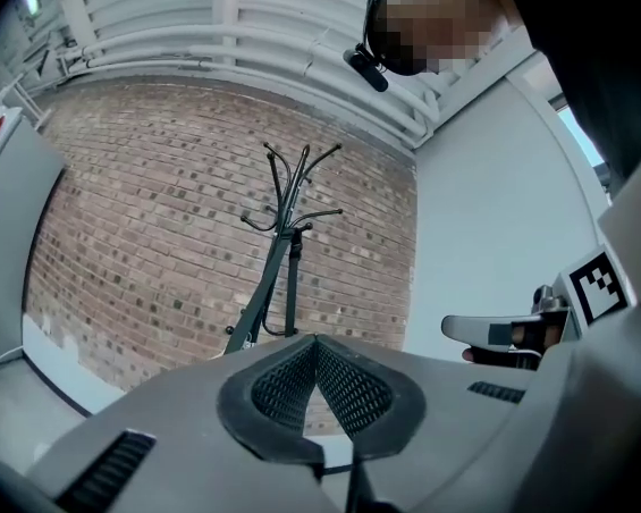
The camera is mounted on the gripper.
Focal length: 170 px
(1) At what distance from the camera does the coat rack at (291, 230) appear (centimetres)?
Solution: Roughly 49.9 cm.
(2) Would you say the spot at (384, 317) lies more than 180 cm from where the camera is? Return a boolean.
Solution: false
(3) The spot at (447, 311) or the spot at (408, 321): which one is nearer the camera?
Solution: Looks like the spot at (447, 311).
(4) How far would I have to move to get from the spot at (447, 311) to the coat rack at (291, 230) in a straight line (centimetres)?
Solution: Roughly 94.4 cm in a straight line.
